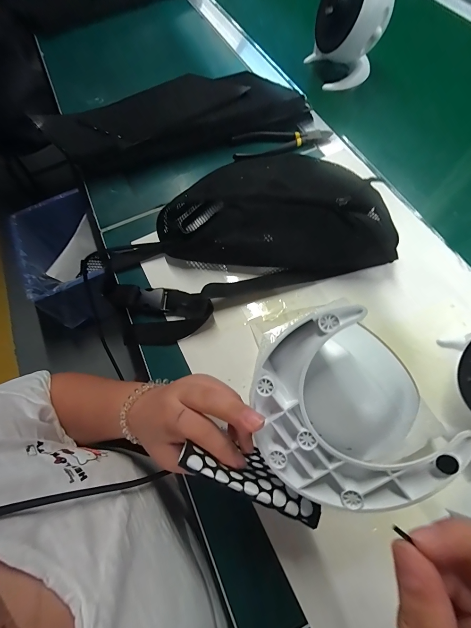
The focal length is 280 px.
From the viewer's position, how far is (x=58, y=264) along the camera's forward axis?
1023 millimetres

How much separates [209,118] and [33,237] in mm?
922

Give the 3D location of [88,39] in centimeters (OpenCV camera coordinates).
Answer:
(-34.6, -64.3, 65.4)

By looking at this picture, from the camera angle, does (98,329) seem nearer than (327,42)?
No

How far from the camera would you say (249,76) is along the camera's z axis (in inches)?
16.60

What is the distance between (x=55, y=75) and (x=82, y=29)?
0.592 ft

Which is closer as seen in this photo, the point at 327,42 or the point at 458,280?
the point at 458,280

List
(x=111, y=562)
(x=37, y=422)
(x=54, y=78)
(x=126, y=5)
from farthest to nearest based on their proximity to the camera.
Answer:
(x=54, y=78) > (x=126, y=5) > (x=37, y=422) > (x=111, y=562)

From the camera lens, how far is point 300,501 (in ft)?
0.605

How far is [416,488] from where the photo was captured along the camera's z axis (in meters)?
0.156

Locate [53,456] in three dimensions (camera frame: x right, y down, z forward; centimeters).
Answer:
(-15.5, 12.2, 23.7)

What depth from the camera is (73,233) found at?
1023 mm

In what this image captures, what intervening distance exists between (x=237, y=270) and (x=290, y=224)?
8.3 centimetres

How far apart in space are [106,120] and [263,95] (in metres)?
0.236

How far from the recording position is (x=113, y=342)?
113.6 centimetres

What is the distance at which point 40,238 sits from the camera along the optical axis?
1018 millimetres

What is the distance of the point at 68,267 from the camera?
1.047m

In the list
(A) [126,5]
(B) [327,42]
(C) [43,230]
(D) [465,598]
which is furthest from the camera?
(C) [43,230]

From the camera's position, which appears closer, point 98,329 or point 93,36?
point 93,36

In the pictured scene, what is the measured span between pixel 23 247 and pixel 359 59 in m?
1.113

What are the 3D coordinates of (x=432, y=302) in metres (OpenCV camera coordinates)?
(0.229, -0.013, 0.324)

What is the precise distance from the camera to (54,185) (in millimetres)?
1206

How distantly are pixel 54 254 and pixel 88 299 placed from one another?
221 millimetres
